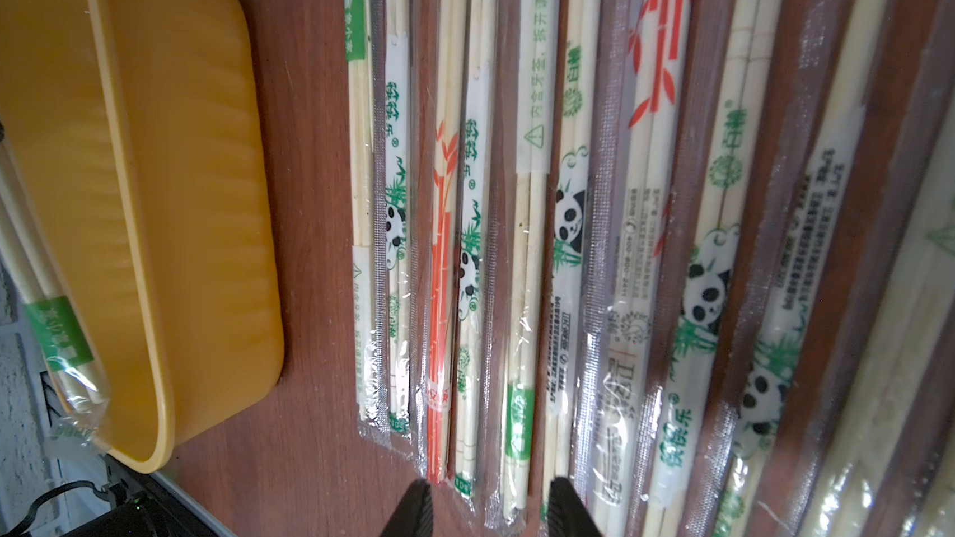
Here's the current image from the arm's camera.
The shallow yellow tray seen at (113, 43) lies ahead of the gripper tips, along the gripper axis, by 8.5 cm.
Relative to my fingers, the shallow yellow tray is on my left.
